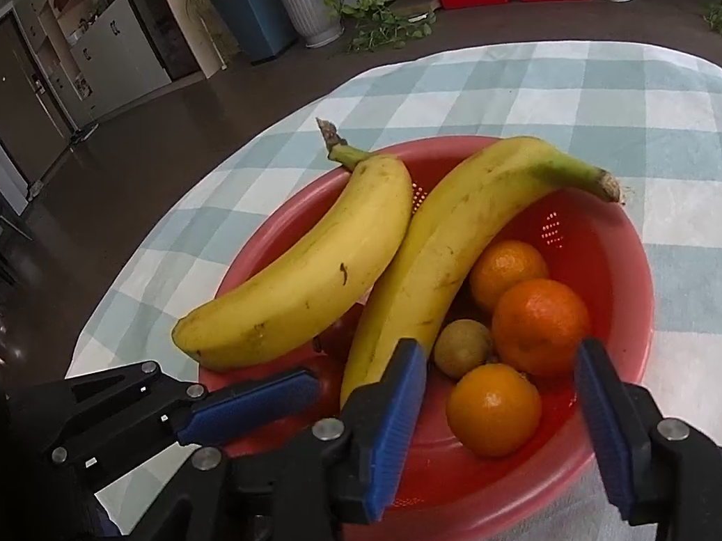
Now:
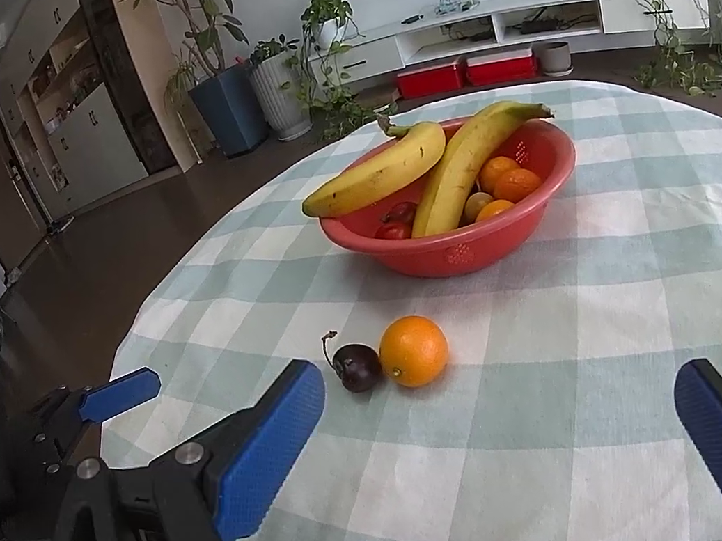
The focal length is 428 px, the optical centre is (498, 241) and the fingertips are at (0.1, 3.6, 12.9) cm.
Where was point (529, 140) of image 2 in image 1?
[567, 217]
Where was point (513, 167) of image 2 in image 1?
[534, 272]
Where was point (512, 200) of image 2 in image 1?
[529, 370]
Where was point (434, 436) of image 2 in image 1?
out of view
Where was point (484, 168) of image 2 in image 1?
[478, 265]
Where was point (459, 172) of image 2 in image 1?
[425, 292]
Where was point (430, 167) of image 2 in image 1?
[369, 287]
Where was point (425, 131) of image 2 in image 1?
[373, 192]
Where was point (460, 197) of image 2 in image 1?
[425, 339]
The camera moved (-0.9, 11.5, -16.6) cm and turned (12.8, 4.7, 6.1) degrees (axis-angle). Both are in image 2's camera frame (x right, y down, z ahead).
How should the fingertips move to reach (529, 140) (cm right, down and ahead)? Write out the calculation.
In image 1: (567, 217)
Lens distortion: small
With the camera's turn undone = (567, 217) rotated by (-12.8, -4.7, -6.1) degrees = (534, 308)
Disparity in y = 308 - 140 = 168 px
Pixels from centre = 308 - 241 = 67 px
Depth = (focal length * move down - pixels from centre * move ahead) / disparity = (428 * 11.5 - 67 * (-16.6)) / 168 = (4922 - (-1112.2)) / 168 = 6034.2 / 168 = 35.9 cm
Right of the camera ~ 2.7 cm
Down from the camera ~ -8.6 cm
From the fingertips = (right, down, depth) - fingertips = (2.7, -8.6, 35.9) - (0.1, 3.6, 12.9) = (2.6, -12.2, 23.0) cm
Between the fingers? no
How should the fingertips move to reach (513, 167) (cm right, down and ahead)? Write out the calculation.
In image 1: (534, 272)
Lens distortion: small
With the camera's turn undone = (534, 272) rotated by (-12.8, -4.7, -6.1) degrees = (508, 369)
Disparity in y = 369 - 167 = 202 px
Pixels from centre = 369 - 241 = 128 px
Depth = (focal length * move down - pixels from centre * move ahead) / disparity = (428 * 11.5 - 128 * (-16.6)) / 202 = (4922 - (-2124.8)) / 202 = 7046.8 / 202 = 34.9 cm
Right of the camera = (x - centre x) * depth / focal length = (513 - 498) * 34.9 / 428 = 1.2 cm
Down from the camera = (y - centre y) * depth / focal length = (167 - 241) * 34.9 / 428 = -6.0 cm
From the fingertips = (right, down, depth) - fingertips = (1.2, -6.0, 34.9) - (0.1, 3.6, 12.9) = (1.1, -9.6, 22.0) cm
Between the fingers? no
